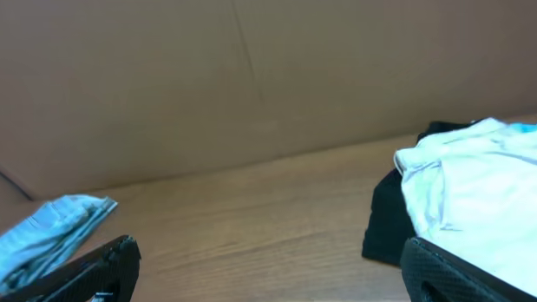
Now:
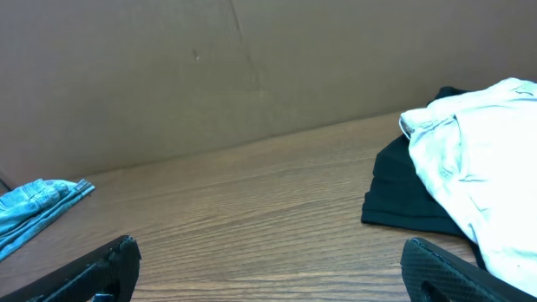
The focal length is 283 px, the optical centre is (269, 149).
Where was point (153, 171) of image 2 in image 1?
[171, 188]
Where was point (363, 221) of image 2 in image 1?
[363, 255]
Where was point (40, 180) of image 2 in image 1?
[66, 197]
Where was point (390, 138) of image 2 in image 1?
[387, 169]
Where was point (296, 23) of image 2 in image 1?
[303, 65]
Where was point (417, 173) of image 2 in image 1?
[408, 212]
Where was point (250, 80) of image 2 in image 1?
[260, 111]
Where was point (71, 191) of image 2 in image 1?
[98, 209]
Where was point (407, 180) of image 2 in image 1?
[400, 218]
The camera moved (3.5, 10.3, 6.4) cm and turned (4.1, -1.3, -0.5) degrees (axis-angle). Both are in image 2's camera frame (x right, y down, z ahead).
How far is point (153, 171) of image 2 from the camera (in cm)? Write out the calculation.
Match in image 1: (171, 188)
Lens distortion: small
Without the rotation = (171, 188) rotated by (-4.1, 1.3, 0.5) degrees = (177, 208)
Shift in y = 208 − 171 = 37 px
Pixels from centre = 208 − 149 = 59 px
Depth = (focal length × move down − pixels from centre × move ahead) / shift = (283 × 10.3 − 59 × 6.4) / 37 = (2914.9 − 377.6) / 37 = 2537.3 / 37 = 68.6 cm
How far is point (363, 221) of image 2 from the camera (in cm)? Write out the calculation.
Match in image 1: (363, 255)
Lens distortion: small
Without the rotation = (363, 255) rotated by (-4.1, 1.3, 0.5) degrees = (372, 281)
Shift in y = 281 − 221 = 60 px
Pixels from centre = 281 − 149 = 132 px
Depth = (focal length × move down − pixels from centre × move ahead) / shift = (283 × 10.3 − 132 × 6.4) / 60 = (2914.9 − 844.8) / 60 = 2070.1 / 60 = 34.5 cm
